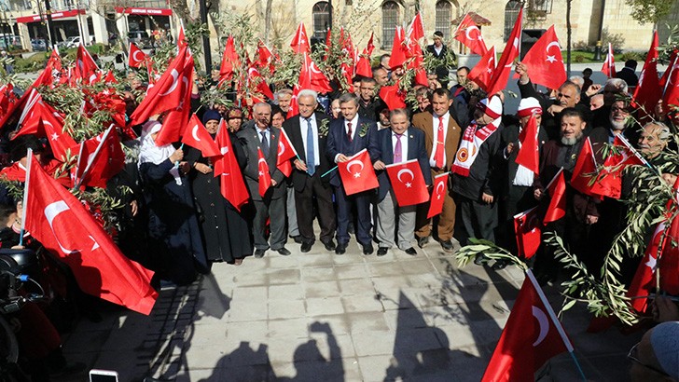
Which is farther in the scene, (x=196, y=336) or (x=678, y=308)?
(x=196, y=336)

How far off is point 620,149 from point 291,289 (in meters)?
3.56

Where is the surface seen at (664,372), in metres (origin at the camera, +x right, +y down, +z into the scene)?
(1.13, 0.63, 1.85)

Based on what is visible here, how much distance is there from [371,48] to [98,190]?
8.03m

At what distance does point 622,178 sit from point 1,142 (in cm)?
650

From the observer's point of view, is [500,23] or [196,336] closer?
[196,336]

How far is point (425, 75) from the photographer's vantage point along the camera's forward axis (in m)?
7.76

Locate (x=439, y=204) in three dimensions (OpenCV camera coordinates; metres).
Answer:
(1.26, 0.17, 6.67)

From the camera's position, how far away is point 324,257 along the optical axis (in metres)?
6.72

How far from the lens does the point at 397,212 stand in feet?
22.9

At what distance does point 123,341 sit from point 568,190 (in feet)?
15.4

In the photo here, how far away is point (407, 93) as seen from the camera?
712cm

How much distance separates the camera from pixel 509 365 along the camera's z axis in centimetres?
282

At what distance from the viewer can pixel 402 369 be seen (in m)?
4.49

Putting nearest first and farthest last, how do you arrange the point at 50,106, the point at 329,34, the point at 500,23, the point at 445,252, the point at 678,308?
the point at 678,308
the point at 50,106
the point at 445,252
the point at 329,34
the point at 500,23

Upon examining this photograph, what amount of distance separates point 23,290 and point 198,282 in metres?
2.55

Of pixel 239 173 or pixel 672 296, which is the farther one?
pixel 239 173

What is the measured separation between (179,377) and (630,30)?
129ft

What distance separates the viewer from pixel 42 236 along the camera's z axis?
3465mm

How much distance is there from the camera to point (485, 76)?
656cm

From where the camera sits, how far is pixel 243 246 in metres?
6.60

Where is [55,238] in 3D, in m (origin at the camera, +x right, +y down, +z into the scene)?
(-1.84, 0.31, 3.44)

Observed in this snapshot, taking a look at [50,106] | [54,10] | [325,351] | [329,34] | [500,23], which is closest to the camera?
[325,351]
